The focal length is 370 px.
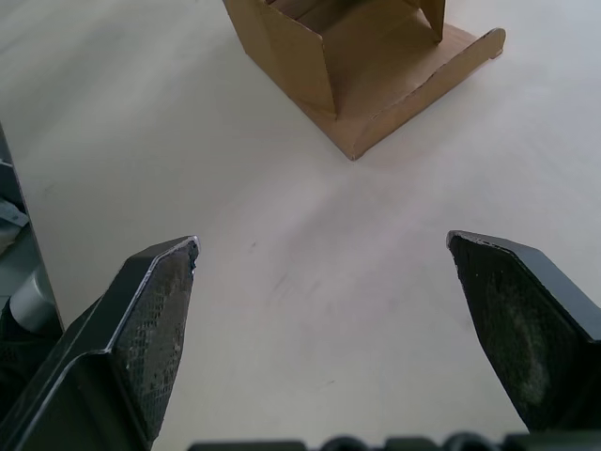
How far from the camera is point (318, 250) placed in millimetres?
171

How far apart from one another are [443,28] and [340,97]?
73 mm

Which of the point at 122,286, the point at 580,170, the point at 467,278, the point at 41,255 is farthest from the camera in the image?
the point at 41,255

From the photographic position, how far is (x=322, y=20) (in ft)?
0.814

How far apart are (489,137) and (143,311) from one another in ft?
0.530

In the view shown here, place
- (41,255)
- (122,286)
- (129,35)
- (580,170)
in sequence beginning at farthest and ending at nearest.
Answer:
(129,35) > (41,255) > (580,170) > (122,286)

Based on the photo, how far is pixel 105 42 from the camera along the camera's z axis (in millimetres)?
319

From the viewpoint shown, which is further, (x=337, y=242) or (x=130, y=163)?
(x=130, y=163)

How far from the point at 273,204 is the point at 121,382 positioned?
0.446ft

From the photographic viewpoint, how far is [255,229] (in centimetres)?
18.7

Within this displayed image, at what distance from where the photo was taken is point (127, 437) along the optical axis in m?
0.065

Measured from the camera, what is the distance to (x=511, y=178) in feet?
0.507

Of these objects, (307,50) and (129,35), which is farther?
(129,35)

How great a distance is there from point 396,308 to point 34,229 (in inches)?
9.41

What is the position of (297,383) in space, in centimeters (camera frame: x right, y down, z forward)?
(-0.1, 6.5, 14.8)

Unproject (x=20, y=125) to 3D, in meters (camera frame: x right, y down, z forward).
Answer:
(-0.235, -0.081, 0.304)

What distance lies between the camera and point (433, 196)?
0.163 metres

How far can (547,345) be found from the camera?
0.065 metres

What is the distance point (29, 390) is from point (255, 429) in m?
0.111

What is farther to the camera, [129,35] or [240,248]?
[129,35]

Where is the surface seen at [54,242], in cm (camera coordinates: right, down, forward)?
(-15.6, 1.3, 23.1)

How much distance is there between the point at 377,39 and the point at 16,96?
31.9 centimetres

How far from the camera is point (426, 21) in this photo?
0.219 m
